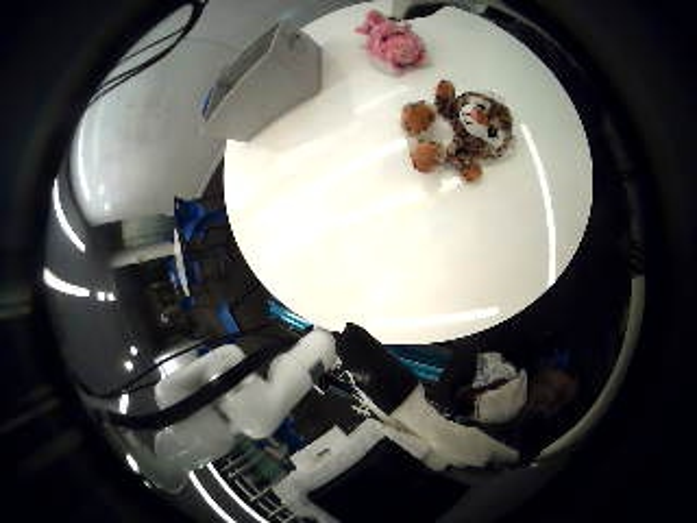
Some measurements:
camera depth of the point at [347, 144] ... 26.9 cm.
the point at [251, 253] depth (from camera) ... 47.4 cm.
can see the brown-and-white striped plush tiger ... 1.
